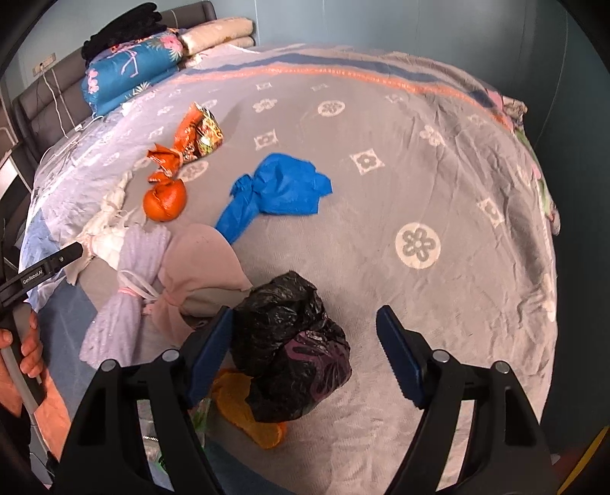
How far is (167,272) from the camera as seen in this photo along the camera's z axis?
0.470ft

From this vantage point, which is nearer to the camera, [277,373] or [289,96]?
[277,373]

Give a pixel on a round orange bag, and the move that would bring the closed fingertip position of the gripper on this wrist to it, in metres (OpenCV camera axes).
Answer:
(167, 200), offset (-0.150, -0.086, 0.086)

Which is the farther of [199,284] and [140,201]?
[140,201]

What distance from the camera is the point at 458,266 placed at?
0.17 metres

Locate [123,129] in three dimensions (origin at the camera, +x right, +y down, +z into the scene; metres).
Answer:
(-0.533, -0.343, 0.458)

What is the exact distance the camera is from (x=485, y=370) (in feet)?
0.20

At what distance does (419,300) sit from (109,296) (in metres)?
0.30

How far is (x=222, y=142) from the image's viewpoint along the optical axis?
32.3 cm

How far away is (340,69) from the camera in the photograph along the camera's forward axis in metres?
0.45

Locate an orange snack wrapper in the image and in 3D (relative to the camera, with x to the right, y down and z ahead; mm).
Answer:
[190,140], at (-167, -153, 282)

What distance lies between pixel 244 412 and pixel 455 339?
0.513 feet

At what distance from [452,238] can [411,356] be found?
16.0 centimetres

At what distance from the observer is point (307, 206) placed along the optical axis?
0.21m

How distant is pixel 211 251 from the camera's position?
0.16 metres

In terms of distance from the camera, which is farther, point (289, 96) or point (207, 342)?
point (289, 96)

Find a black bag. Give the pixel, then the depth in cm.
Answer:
(289, 342), 11.2 cm

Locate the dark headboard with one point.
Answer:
(39,98)

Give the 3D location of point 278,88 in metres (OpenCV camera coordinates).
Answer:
(-0.060, -0.331, 0.407)

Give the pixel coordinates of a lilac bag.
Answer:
(129,290)

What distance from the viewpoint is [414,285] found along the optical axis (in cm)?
17.2

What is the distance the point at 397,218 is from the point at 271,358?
0.17 meters

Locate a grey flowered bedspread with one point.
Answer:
[439, 182]
